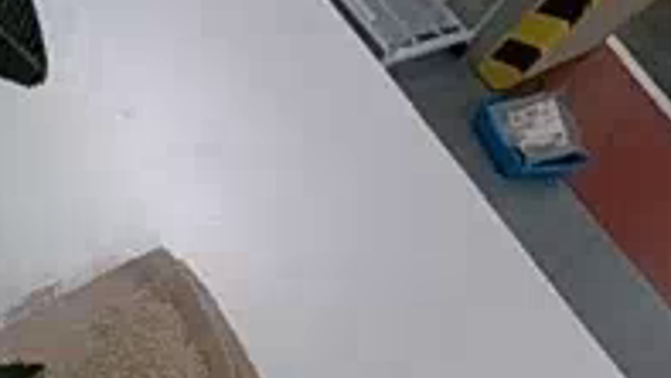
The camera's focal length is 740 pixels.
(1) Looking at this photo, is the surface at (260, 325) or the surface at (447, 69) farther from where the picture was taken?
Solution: The surface at (447, 69) is further.
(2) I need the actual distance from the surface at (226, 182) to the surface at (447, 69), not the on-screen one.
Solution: Close to 178.0 centimetres.
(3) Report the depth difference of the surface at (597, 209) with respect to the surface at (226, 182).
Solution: It's 173.1 centimetres deeper.
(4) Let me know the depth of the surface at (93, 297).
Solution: Around 28.1 centimetres.
